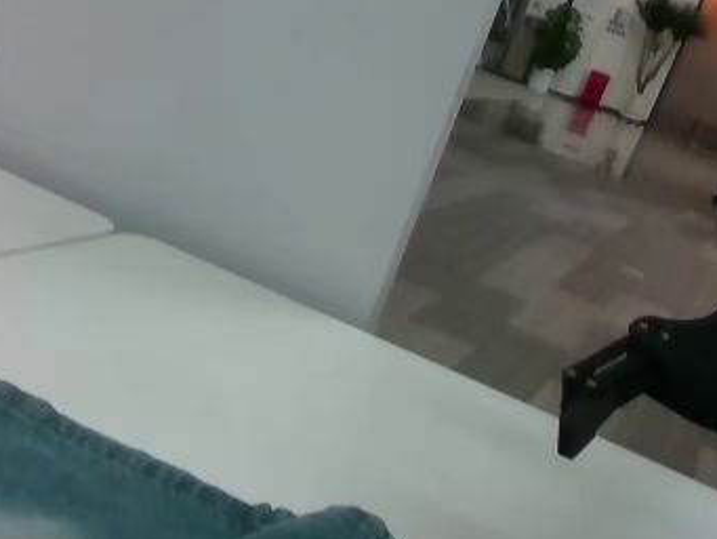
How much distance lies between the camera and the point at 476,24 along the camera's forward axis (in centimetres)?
93.6

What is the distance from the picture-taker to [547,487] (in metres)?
0.757

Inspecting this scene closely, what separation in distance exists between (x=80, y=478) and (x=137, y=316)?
0.260 m

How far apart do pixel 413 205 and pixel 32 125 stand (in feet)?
1.058

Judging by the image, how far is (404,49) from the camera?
952 mm

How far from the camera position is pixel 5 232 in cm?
86.6

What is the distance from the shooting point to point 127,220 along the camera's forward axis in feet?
3.374

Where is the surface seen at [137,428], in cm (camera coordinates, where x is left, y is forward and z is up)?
(11.1, 63.5, -8.0)

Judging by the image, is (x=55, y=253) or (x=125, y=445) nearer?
(x=125, y=445)

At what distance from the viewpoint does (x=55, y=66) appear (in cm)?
102.6

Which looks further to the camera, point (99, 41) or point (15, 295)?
point (99, 41)

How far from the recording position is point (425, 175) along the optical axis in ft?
3.163

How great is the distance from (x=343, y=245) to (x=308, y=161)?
7.0cm

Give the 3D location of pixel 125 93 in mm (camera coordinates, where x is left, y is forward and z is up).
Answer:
(185, 1014, 140)

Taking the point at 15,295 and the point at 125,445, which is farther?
the point at 15,295

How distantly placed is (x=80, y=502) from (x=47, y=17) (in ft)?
1.947

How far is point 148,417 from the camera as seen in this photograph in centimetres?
65.4
